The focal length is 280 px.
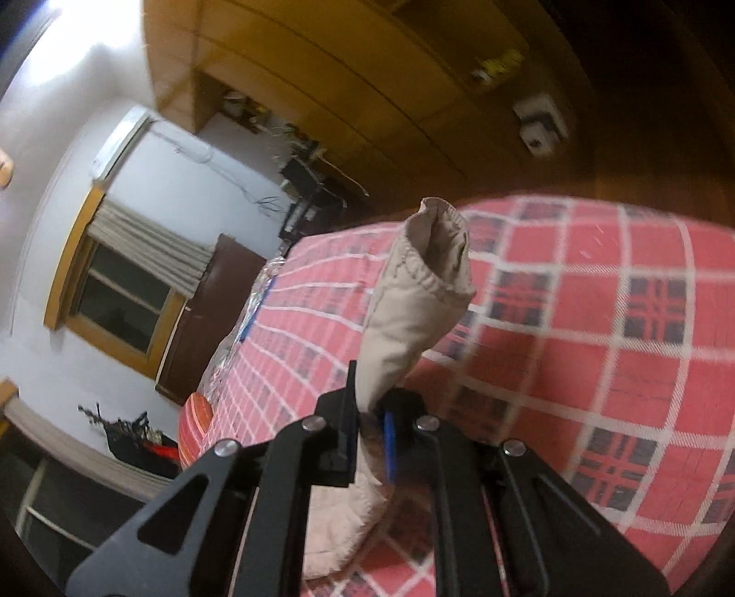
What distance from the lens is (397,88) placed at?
1.07m

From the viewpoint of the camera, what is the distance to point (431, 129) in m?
1.26

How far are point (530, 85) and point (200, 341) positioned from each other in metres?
3.50

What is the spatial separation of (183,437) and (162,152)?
2.86 metres

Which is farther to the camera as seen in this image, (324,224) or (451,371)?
(324,224)

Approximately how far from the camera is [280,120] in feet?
8.21

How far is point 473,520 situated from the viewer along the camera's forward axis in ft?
0.14

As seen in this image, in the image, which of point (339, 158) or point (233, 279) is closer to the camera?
point (339, 158)

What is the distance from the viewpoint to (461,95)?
96.3 cm

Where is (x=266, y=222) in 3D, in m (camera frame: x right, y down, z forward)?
(-1.151, -0.880, 2.940)

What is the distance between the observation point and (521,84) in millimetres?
849

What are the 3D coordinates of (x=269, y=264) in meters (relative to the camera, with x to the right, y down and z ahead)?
(-1.030, -0.373, 2.791)

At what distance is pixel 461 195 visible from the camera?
1.70m

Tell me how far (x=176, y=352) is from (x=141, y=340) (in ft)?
1.73

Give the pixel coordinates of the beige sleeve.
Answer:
(414, 303)

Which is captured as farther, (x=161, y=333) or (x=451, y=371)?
(x=161, y=333)

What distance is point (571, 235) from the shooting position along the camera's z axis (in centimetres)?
19.9

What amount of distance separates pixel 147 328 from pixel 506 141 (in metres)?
3.70
